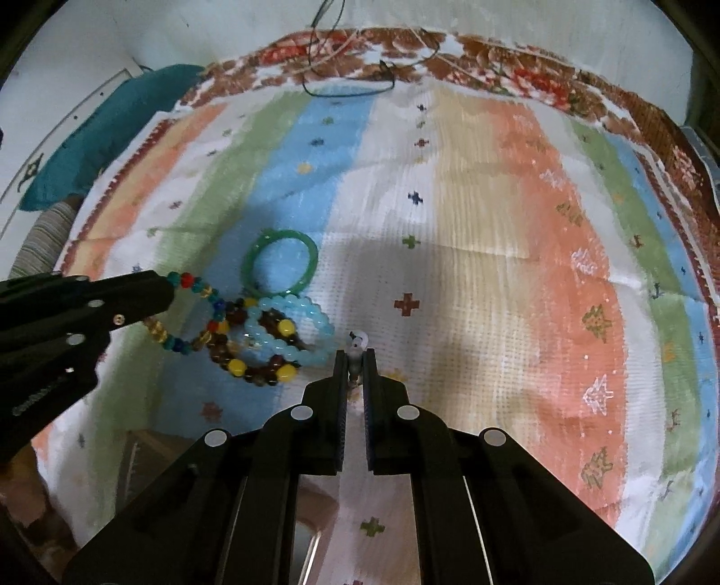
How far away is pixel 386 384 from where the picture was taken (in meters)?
0.10

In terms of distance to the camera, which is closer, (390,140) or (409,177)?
(409,177)

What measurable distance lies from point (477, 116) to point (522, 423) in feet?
1.42

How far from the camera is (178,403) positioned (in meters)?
0.19

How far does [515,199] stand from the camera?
25.9 centimetres

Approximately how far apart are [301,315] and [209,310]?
3.84 inches

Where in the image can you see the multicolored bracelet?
[198, 315]

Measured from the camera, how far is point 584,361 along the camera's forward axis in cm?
17.6

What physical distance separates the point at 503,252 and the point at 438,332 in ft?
0.34

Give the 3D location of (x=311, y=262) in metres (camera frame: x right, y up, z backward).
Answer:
(-0.043, 0.028, -0.243)

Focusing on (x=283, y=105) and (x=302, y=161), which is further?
(x=283, y=105)

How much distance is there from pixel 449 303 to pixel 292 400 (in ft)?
0.47

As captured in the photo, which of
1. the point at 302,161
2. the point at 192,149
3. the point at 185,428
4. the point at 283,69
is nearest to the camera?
the point at 185,428

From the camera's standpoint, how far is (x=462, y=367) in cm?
18.8

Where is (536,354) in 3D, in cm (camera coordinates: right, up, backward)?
(14.2, -4.8, -18.6)

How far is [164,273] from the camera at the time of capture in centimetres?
26.1

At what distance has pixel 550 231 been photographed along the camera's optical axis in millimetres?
236

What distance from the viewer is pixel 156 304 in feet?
0.36
